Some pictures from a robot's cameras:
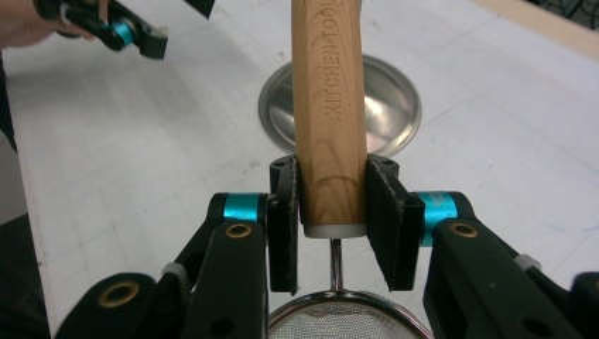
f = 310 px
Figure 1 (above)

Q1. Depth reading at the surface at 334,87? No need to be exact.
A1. 9cm

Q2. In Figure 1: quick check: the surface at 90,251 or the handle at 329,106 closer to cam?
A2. the handle at 329,106

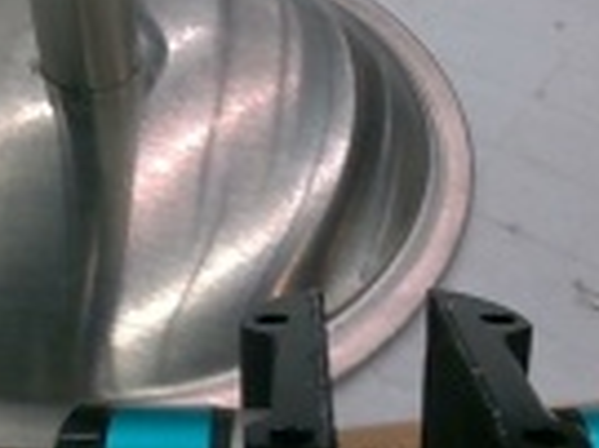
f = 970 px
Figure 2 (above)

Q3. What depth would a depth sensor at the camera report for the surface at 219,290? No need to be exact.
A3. 17cm

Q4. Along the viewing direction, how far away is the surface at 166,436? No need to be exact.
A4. 8cm

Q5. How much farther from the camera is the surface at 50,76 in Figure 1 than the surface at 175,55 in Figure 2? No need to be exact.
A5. 11cm

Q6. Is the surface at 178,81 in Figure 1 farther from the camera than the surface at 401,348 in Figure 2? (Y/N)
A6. Y

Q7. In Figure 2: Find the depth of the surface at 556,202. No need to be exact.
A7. 20cm

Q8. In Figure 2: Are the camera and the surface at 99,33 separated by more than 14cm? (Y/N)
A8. Y

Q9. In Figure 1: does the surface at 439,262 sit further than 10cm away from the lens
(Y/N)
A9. N

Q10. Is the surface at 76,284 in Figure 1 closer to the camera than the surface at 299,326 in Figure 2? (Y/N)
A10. N

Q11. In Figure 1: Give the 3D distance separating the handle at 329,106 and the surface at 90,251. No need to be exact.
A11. 21cm

